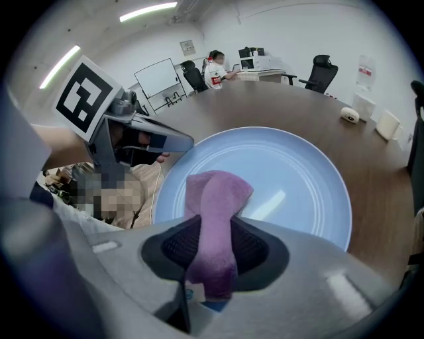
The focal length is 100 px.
the spot at pixel x=290, y=103 or the purple cloth at x=215, y=199 farther away - The spot at pixel x=290, y=103
deeper object, the spot at pixel x=184, y=83 vs the spot at pixel x=293, y=225 - The spot at pixel x=184, y=83
the spot at pixel x=284, y=195 camera depth - 11.9 centimeters
the spot at pixel x=161, y=107 depth - 296.1 centimeters
the spot at pixel x=142, y=174 depth - 154.0 centimeters
the spot at pixel x=267, y=122 camera distance - 22.8 centimeters
